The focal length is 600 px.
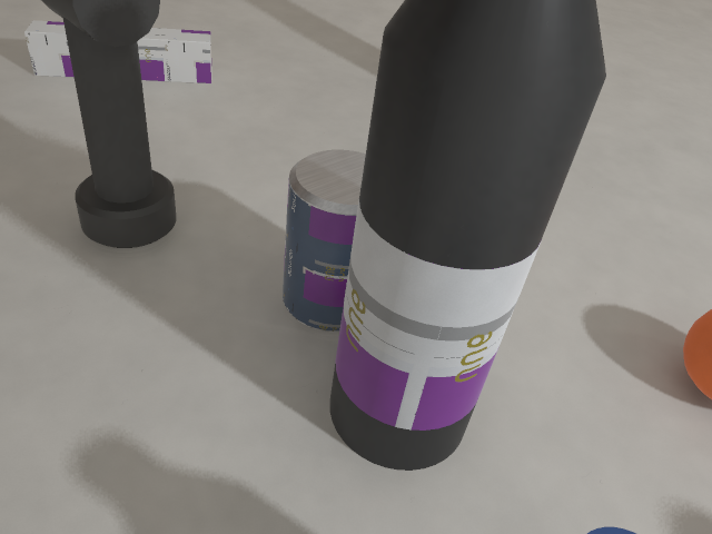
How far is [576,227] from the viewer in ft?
1.881

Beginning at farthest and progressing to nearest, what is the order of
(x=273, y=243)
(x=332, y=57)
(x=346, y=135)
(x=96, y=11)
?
1. (x=332, y=57)
2. (x=346, y=135)
3. (x=273, y=243)
4. (x=96, y=11)

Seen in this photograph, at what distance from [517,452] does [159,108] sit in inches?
20.16

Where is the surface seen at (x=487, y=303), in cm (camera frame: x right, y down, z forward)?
(5.9, 1.6, 27.1)

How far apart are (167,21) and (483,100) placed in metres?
0.779

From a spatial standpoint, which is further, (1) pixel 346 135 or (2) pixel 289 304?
(1) pixel 346 135

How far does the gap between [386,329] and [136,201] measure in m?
0.266

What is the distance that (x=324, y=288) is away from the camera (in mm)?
400

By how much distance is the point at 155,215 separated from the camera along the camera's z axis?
464 mm

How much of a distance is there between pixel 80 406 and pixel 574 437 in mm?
306

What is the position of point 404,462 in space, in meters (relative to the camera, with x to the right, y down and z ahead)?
(0.028, 0.112, 0.347)

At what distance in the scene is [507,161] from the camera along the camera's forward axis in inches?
8.69

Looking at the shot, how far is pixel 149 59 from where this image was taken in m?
0.688

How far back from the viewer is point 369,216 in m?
0.267

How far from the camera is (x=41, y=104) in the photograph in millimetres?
633

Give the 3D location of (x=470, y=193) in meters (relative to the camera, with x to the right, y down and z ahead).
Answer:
(0.044, -0.028, 0.230)

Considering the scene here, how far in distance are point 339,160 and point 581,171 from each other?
368 millimetres

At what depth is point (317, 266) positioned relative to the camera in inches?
15.34

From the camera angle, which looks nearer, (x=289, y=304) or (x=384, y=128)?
(x=384, y=128)

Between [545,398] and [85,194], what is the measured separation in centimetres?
37.1

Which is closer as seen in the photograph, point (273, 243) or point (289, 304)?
point (289, 304)

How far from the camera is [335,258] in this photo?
38.2 cm

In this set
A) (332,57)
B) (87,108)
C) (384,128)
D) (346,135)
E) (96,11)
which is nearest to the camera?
(384,128)
